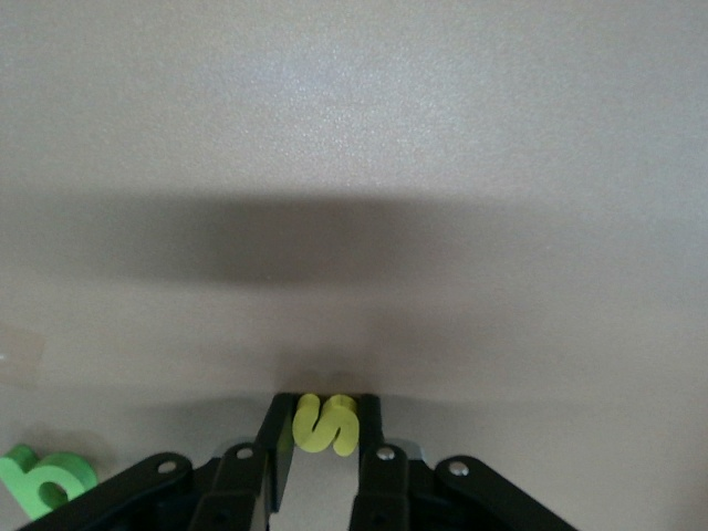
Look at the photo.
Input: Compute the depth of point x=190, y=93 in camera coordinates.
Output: 5.3 inches.
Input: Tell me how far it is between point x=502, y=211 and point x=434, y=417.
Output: 3.1 inches or so.
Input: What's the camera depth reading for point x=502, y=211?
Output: Approximately 5.6 inches.
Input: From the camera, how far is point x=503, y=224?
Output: The depth is 5.7 inches.
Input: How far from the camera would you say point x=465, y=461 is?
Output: Somewhere near 4.3 inches.
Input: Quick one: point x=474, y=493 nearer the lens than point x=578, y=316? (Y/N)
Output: Y.
